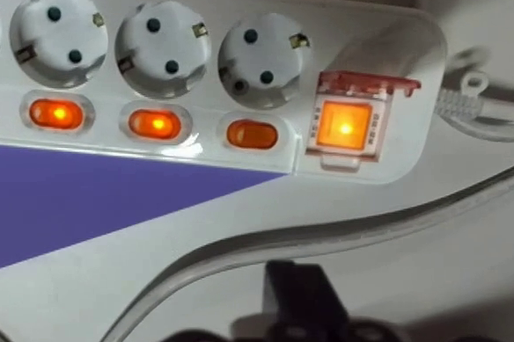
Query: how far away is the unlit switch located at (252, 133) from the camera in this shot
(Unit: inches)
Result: 10.9 in
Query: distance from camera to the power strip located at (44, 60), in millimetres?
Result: 278 mm
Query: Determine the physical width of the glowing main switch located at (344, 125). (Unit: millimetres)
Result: 21 mm
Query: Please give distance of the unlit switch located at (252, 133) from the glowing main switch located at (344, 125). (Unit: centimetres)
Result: 3.9 cm
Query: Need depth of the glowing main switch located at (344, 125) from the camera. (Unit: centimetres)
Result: 27.3 cm
